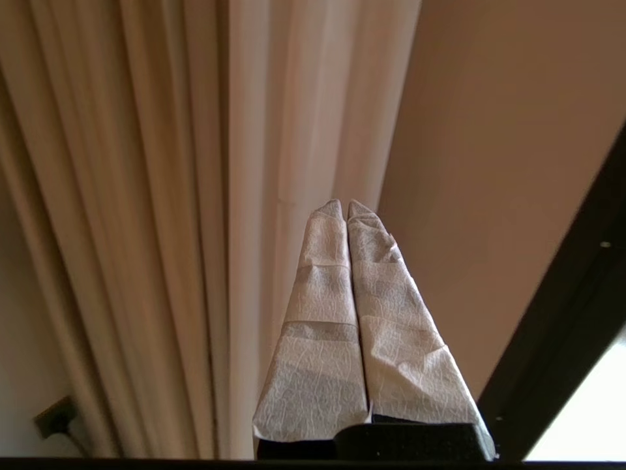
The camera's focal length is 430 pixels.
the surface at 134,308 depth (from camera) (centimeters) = 64.0
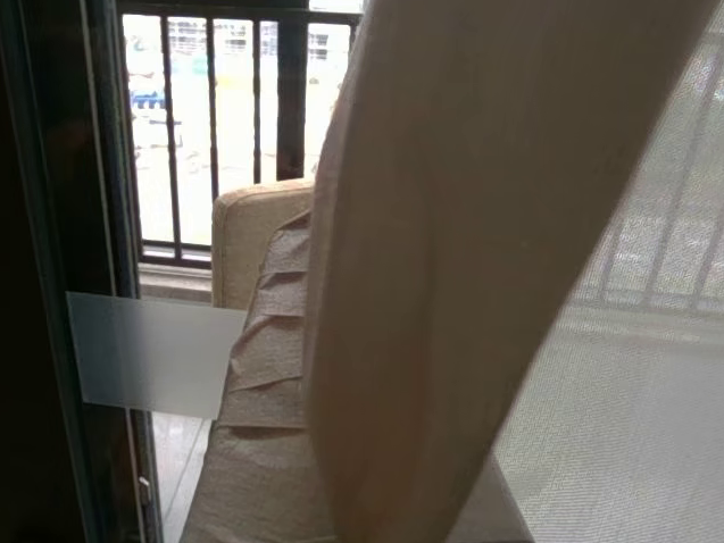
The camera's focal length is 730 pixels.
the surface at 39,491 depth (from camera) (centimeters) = 39.6
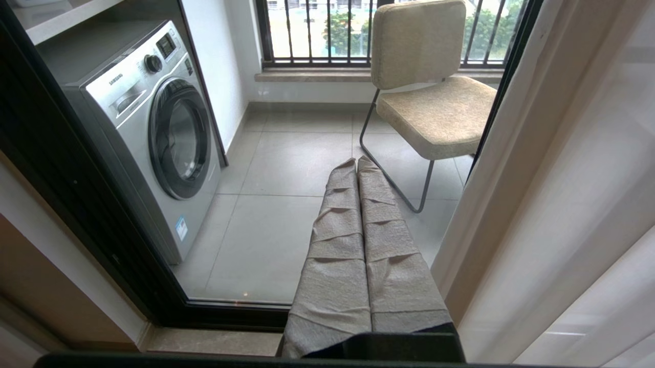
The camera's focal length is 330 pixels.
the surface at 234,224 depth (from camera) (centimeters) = 155.3
